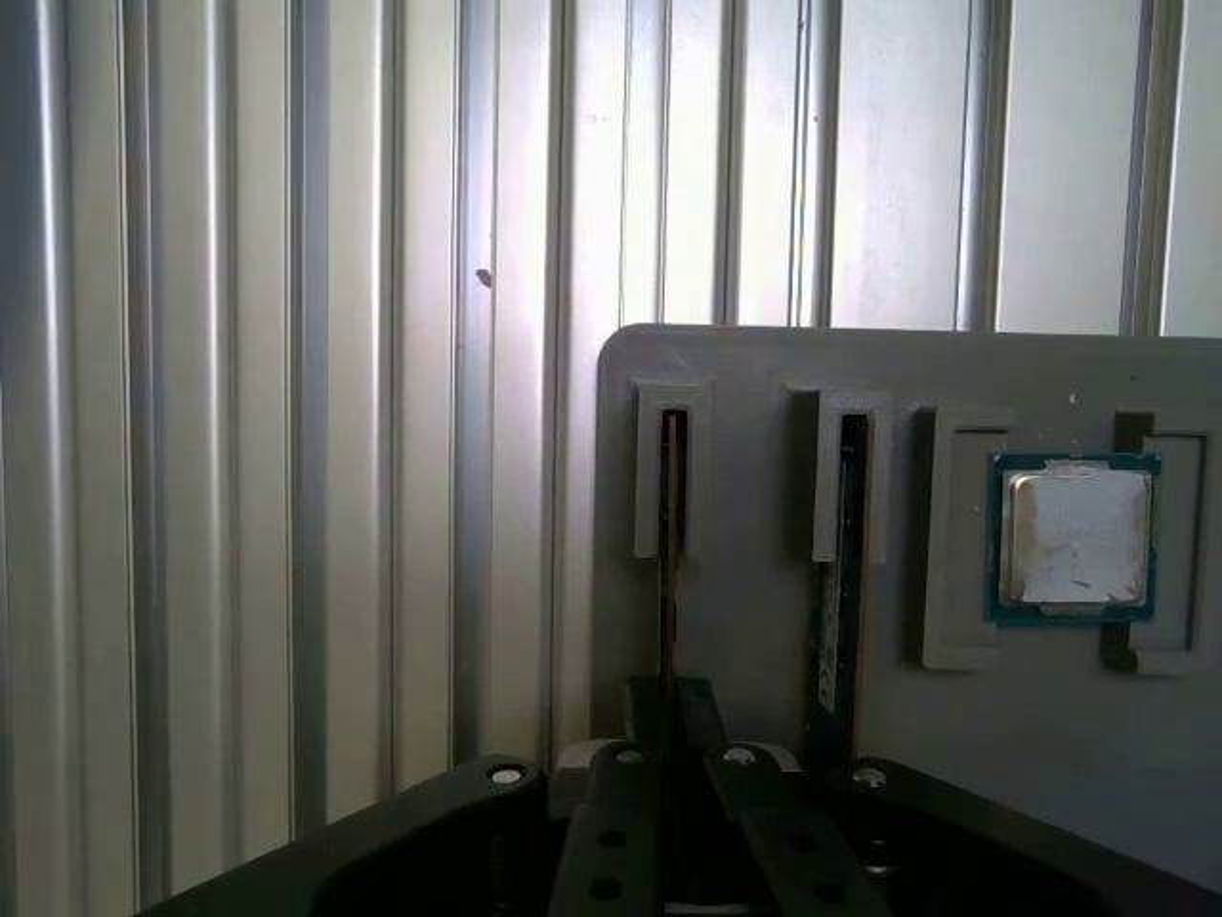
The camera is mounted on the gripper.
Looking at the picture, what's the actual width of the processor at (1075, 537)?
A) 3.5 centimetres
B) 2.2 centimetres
A
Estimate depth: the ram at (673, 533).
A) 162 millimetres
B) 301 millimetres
A
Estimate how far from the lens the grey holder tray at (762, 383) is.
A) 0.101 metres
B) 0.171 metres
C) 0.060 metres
B
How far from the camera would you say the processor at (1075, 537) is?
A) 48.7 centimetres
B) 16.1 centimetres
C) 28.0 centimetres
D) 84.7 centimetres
B
